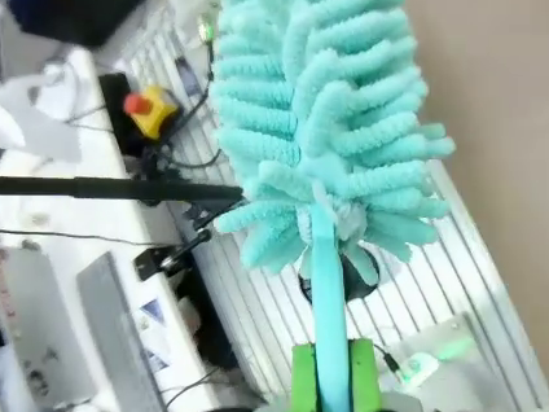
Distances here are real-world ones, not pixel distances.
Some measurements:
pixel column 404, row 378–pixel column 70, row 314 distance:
27.6 inches
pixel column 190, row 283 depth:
32.8 inches
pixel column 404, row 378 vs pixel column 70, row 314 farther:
pixel column 70, row 314
